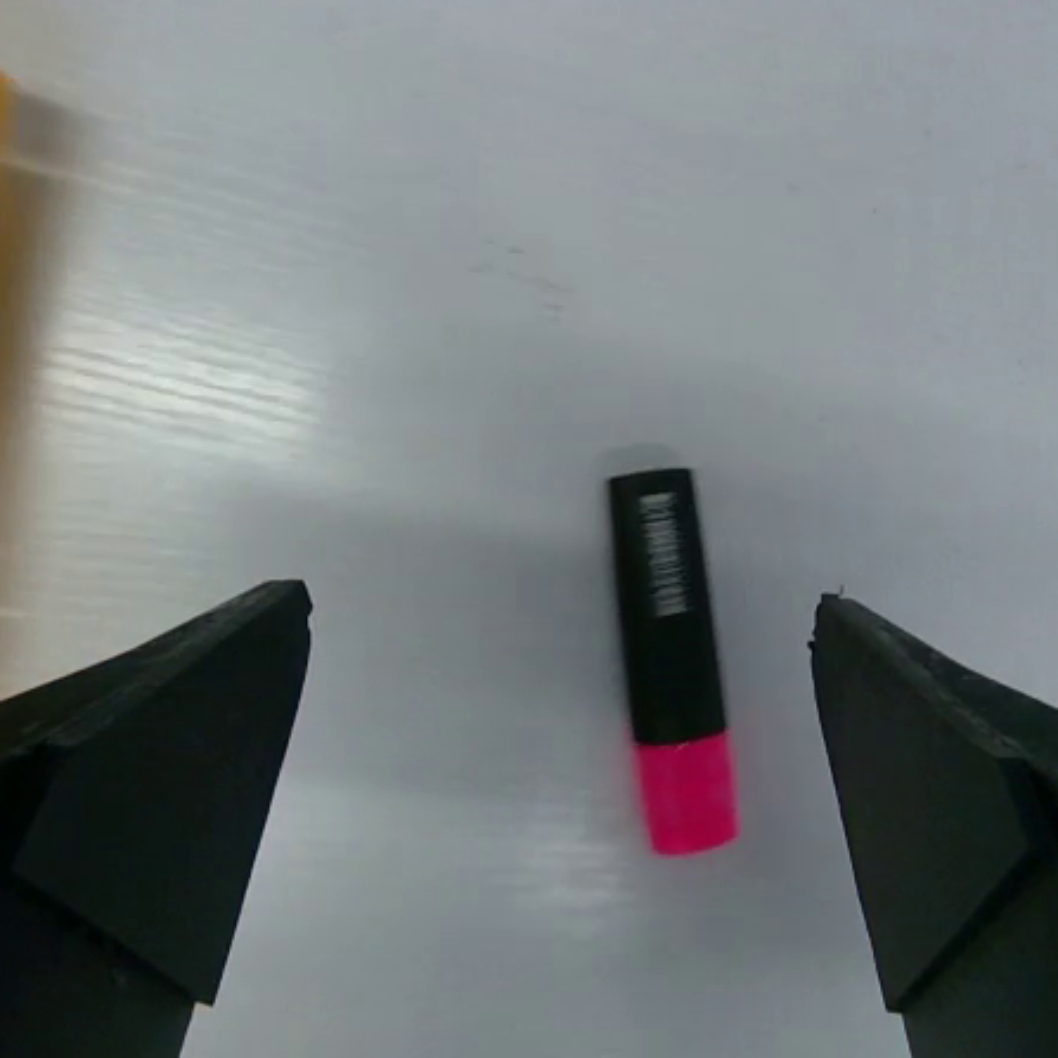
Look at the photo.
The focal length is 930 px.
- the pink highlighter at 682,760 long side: 0.104m
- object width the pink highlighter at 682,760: 0.024m
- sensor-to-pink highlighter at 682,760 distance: 0.248m
